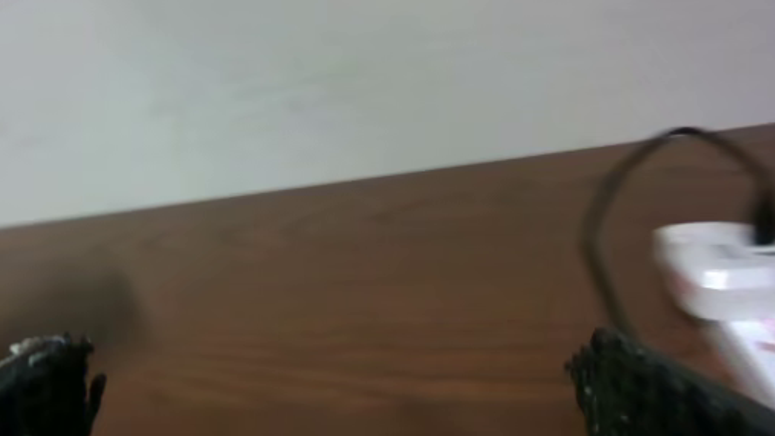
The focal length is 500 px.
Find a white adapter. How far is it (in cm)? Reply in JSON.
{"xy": [736, 280], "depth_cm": 28.9}
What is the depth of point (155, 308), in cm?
51.9
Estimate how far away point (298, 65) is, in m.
0.606
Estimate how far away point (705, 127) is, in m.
0.524
